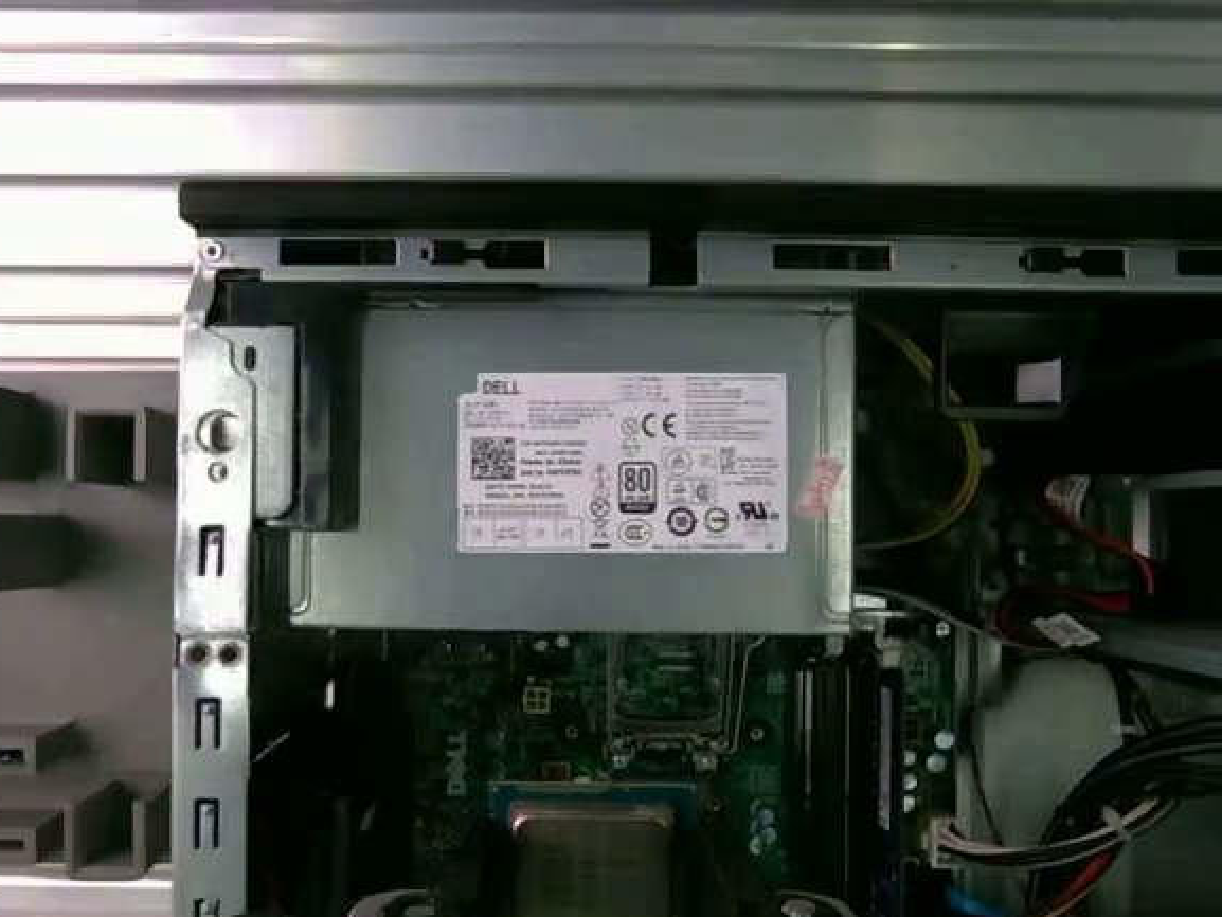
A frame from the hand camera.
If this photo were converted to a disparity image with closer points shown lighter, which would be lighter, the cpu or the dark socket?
the cpu
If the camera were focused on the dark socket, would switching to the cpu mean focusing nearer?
yes
